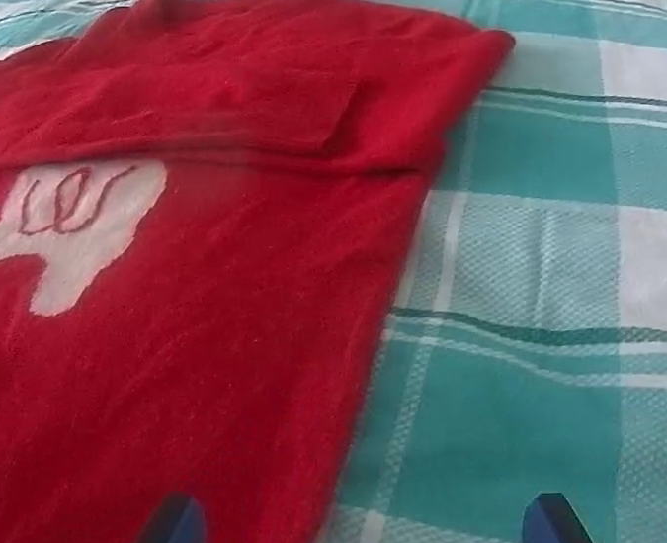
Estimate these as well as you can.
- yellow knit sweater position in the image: not in view
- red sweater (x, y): (x=116, y=351)
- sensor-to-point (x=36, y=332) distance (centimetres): 22.8
